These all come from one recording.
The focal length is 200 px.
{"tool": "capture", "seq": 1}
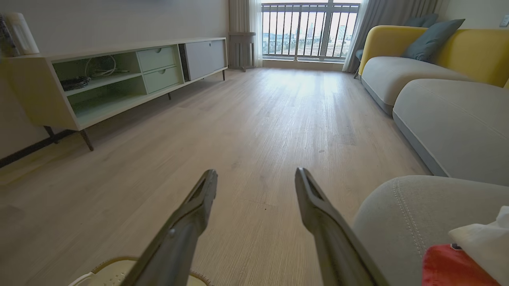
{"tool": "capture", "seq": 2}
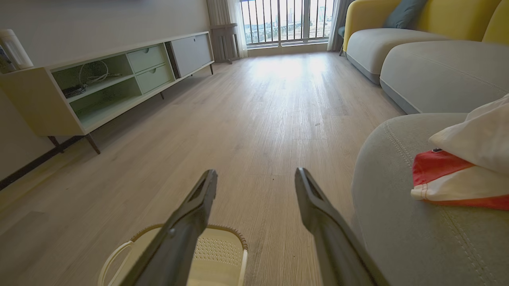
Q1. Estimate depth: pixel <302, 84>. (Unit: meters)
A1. About 1.827 meters.

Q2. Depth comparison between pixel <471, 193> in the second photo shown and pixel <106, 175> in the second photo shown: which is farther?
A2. The farther one is pixel <106, 175> in the second photo shown.

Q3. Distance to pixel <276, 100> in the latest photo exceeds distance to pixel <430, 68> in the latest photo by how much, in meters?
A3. Something like 0.708 meters.

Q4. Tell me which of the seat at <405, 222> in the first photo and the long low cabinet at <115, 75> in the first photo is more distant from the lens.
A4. I'd go with the long low cabinet.

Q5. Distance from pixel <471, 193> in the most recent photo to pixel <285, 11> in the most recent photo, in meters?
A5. I get 3.870 meters.

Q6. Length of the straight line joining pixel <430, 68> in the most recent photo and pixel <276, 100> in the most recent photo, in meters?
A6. About 0.940 meters.

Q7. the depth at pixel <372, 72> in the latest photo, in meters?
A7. It's 1.519 meters away.

